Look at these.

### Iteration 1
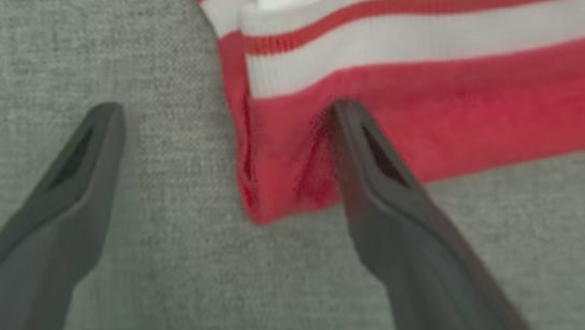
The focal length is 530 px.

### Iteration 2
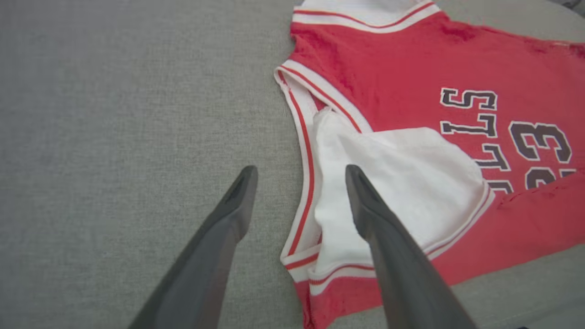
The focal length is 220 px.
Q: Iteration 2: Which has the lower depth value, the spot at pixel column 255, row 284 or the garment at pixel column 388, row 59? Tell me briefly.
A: The spot at pixel column 255, row 284.

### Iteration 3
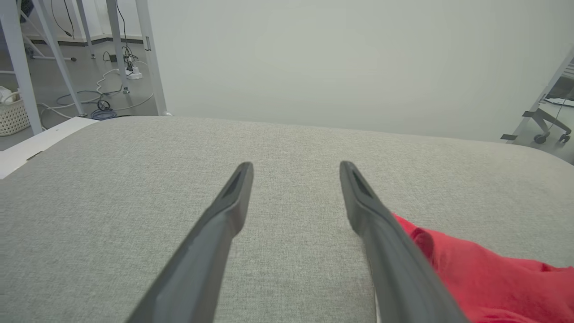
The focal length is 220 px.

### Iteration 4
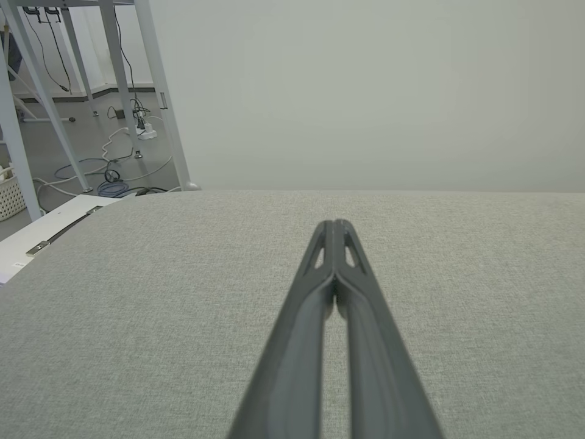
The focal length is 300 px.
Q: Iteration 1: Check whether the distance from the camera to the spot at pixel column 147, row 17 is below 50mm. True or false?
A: False
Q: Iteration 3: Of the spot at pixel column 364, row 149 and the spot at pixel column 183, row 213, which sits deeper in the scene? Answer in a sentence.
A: The spot at pixel column 364, row 149 is the more distant one.
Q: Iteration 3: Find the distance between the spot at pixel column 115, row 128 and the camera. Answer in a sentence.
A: Its depth is about 372mm.
